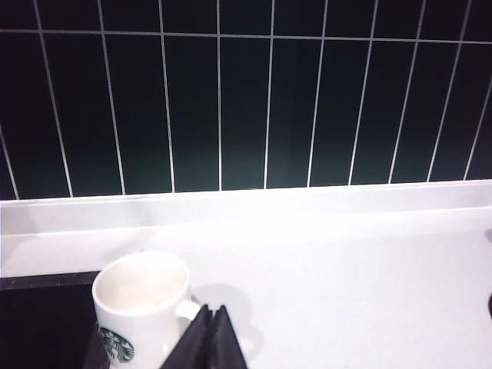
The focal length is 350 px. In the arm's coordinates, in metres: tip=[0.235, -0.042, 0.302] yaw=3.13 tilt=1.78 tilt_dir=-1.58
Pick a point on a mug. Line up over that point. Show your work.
Mug: pixel (141, 292)
Going straight down, the gripper lands: below the image
Offset right in the image ≈ -0.103 m
Offset up in the image ≈ 0.220 m
Image right, in the arm's axes = (cos(yaw), sin(yaw)) = (cos(3.13), sin(3.13)) = (-1.000, 0.012)
Image up, in the arm's axes = (-sin(yaw), cos(yaw)) = (-0.012, -1.000)
Move = offset right × image right + offset up × image up = -0.103 × (-1.000, 0.012) + 0.220 × (-0.012, -1.000) = (0.100, -0.221) m
Goal = tip + move = (0.235, -0.042) + (0.100, -0.221) = (0.335, -0.263) m
Distance to move = √(0.100² + (-0.221)²) = 0.243 m
Lined up already (within 0.02 m)? 0.243 ≥ 0.02, so no
